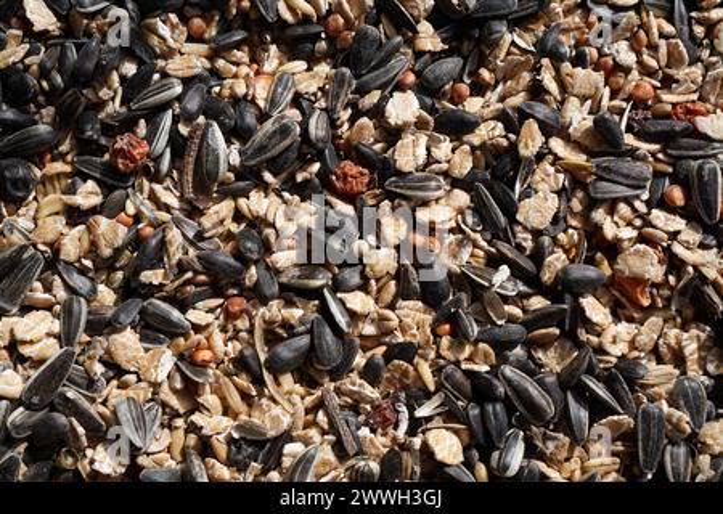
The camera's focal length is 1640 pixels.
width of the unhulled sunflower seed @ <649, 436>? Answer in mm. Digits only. 4
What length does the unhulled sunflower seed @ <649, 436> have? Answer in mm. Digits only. 11
